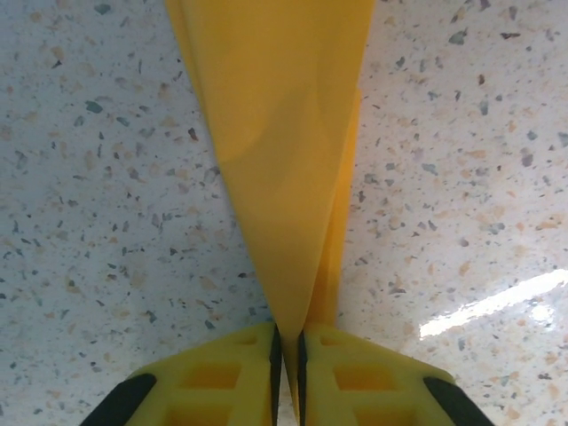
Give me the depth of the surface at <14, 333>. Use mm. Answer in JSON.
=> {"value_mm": 104}
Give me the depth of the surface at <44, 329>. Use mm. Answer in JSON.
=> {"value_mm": 103}
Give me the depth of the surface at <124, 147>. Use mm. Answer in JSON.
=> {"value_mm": 96}
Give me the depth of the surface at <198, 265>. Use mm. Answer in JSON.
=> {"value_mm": 96}
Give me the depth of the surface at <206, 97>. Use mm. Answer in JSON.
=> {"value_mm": 91}
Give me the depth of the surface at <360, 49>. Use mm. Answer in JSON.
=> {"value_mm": 87}
